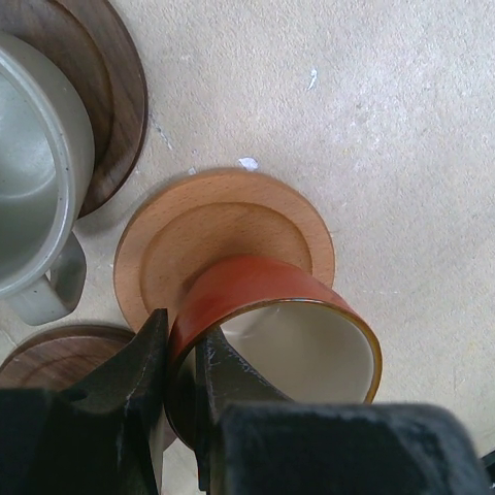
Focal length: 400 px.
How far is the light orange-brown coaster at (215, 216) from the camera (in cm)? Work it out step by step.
Actual size: about 8.2 cm
Edge pixels: (114, 264), (319, 217)
Size in the image = sqrt((319 - 114)^2 + (264 - 217)^2) = 210 px
Distance from the camera = focal length * actual size / size in the image = 400 * 8.2 / 210 = 15.6 cm
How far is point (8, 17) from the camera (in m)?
0.12
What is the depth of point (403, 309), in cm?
18.5
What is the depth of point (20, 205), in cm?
13.7
